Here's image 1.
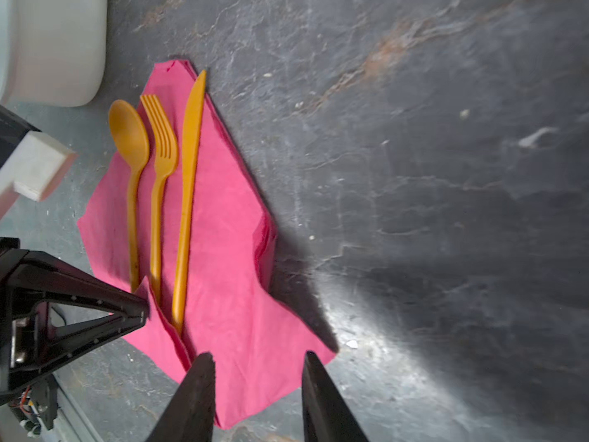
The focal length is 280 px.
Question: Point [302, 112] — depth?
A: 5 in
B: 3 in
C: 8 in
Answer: A: 5 in

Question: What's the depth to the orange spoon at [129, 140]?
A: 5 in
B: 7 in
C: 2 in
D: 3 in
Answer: B: 7 in

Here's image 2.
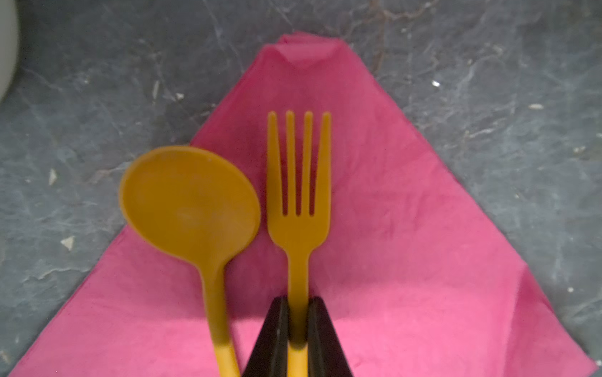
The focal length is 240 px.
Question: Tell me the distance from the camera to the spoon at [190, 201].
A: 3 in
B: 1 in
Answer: A: 3 in

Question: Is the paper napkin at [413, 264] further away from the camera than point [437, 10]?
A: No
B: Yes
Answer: B: Yes

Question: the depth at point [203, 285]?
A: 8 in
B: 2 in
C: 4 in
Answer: C: 4 in

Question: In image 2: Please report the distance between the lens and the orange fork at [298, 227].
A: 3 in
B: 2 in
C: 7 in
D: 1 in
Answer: A: 3 in

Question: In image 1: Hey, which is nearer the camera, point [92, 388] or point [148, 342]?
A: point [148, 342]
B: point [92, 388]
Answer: A: point [148, 342]

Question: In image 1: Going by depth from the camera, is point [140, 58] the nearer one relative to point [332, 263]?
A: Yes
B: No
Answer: B: No

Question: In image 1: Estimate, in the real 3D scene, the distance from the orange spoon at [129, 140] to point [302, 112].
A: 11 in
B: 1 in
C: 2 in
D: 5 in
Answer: D: 5 in

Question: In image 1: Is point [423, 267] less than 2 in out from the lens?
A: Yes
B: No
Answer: B: No

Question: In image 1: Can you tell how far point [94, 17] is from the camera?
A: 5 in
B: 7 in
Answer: B: 7 in

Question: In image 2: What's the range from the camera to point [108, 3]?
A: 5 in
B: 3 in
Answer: B: 3 in

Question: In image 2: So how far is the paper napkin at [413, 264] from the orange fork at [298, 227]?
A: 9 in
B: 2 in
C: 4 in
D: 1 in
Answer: B: 2 in

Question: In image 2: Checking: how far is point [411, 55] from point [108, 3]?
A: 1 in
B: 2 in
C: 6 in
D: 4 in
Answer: D: 4 in

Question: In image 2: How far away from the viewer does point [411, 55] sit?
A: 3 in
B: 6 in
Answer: A: 3 in

